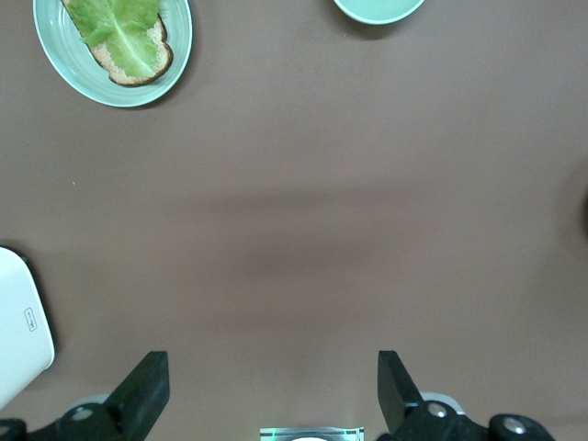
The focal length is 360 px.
Measure the spot at (167,269) to the spot at (149,330), straight line.
[1] 205 mm
[2] 121 mm
2
Would you say the spot at (529,381) or the spot at (29,134) is farther from the camera?
[1] the spot at (29,134)
[2] the spot at (529,381)
2
i need the depth for the spot at (74,146)
[1] 212 mm
[2] 515 mm
[3] 331 mm
[4] 804 mm
2
From this vantage point, how far off is the spot at (167,269)?
[1] 812 mm
[2] 569 mm
2
Tell me the distance from the viewpoint to the spot at (530,413).
[1] 397 mm
[2] 637 mm
2
how far apart the spot at (29,134) and the spot at (74,146)
[1] 65 mm
[2] 113 mm
1
depth from camera for the spot at (149,330)
[1] 603 mm
[2] 176 mm
[3] 325 mm
1
